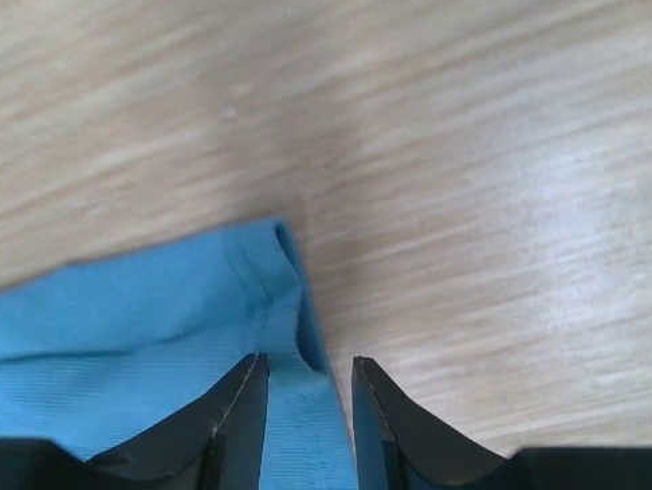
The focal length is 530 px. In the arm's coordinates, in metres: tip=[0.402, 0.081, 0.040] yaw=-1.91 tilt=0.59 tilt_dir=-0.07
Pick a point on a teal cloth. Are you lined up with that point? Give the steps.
Teal cloth: pixel (77, 357)
Going straight down, the gripper lands at: (318, 344)
Offset right in the picture ≈ -0.086 m
Offset up in the picture ≈ -0.011 m
Picture right, in the arm's axes = (cos(yaw), sin(yaw)) = (cos(-1.91), sin(-1.91)) = (-0.333, -0.943)
Picture up, in the arm's axes = (-sin(yaw), cos(yaw)) = (0.943, -0.333)
Move = offset right × picture right + offset up × picture up = -0.086 × (-0.333, -0.943) + (-0.011) × (0.943, -0.333) = (0.018, 0.085) m
Target = tip + move = (0.402, 0.081) + (0.018, 0.085) = (0.420, 0.166) m
Distance to move = √(0.018² + 0.085²) = 0.087 m
Lined up (within 0.02 m)? 0.087 ≥ 0.02, so no
